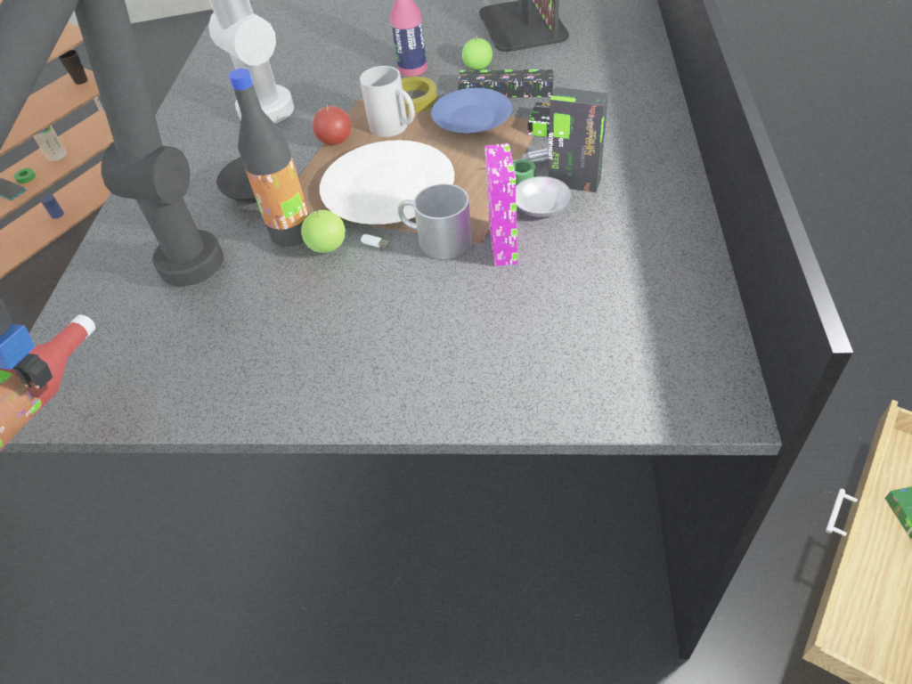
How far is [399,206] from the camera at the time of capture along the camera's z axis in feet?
3.895

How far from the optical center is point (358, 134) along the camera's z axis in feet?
4.747

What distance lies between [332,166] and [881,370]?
63.13 inches

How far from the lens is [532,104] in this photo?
1.470m

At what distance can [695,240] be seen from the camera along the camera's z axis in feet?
3.848

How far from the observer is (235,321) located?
44.77 inches

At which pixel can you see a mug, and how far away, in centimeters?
(441, 231), 114.2 centimeters

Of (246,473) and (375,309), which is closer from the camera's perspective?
(375,309)

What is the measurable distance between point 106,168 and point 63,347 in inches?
10.79

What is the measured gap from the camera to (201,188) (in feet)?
4.508

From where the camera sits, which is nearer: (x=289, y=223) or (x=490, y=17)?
(x=289, y=223)

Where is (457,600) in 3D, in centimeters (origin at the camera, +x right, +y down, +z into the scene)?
(0.3, 60.2, 167.1)

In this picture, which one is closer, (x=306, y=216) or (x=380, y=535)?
(x=306, y=216)

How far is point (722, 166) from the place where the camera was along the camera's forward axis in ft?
3.850

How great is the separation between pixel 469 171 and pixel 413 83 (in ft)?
1.052

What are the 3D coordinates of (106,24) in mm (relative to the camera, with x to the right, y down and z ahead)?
(-455, -413, 935)

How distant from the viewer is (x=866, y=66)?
298.1 centimetres

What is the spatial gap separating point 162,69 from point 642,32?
8.724 feet

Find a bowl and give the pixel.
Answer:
(541, 196)
